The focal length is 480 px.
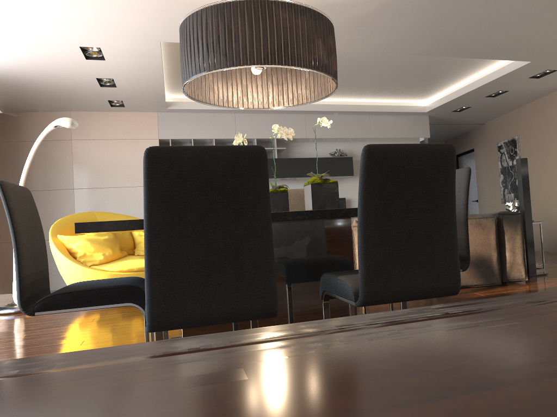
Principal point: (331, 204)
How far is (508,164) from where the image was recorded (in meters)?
8.78

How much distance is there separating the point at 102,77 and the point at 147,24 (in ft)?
5.37

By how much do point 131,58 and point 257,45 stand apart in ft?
11.0

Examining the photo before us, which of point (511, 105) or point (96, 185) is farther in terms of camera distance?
point (511, 105)

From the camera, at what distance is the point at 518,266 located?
181 inches

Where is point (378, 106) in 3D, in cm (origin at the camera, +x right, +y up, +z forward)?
(79, 163, 799)

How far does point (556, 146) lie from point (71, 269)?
22.3ft

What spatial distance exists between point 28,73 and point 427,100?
5791 mm

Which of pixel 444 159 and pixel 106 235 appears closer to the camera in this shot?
pixel 444 159

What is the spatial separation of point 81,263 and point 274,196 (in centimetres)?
328

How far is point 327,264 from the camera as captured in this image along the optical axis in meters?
2.51

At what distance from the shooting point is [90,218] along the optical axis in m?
5.51

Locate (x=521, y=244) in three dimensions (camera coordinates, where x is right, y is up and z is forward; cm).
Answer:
(183, -39, 461)

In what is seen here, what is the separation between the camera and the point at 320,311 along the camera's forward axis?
249 centimetres

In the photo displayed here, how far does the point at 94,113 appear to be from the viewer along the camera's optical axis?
22.5ft

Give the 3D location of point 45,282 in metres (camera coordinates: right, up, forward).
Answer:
(-1.34, -0.37, 2.24)

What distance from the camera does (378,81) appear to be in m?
6.88

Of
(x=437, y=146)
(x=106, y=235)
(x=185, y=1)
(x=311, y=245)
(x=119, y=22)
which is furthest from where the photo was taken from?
(x=106, y=235)

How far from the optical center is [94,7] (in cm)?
375

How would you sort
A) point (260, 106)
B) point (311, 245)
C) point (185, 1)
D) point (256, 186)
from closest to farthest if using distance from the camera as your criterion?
point (256, 186) → point (311, 245) → point (260, 106) → point (185, 1)

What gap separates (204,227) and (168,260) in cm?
14

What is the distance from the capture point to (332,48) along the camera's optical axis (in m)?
2.37

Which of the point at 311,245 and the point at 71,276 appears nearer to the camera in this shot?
the point at 311,245
